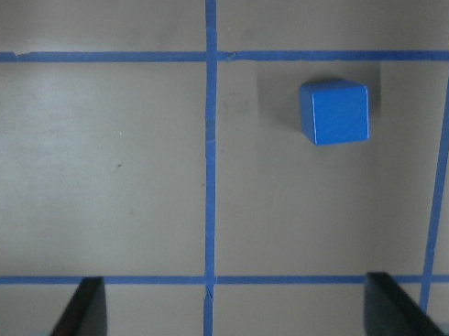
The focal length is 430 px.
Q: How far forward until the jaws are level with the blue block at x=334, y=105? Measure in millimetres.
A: 220
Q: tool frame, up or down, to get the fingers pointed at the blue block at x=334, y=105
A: up
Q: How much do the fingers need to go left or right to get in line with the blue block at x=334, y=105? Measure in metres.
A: 0.103 to the right
